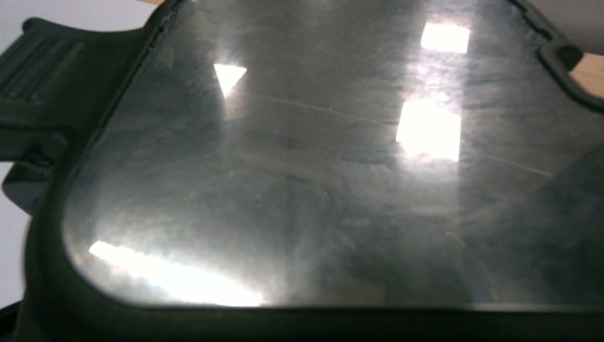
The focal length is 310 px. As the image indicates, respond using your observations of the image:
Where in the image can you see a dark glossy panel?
[321,177]

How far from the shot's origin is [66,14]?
0.226 meters

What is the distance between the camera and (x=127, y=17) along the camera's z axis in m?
0.224

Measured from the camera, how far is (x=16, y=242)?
0.331 ft
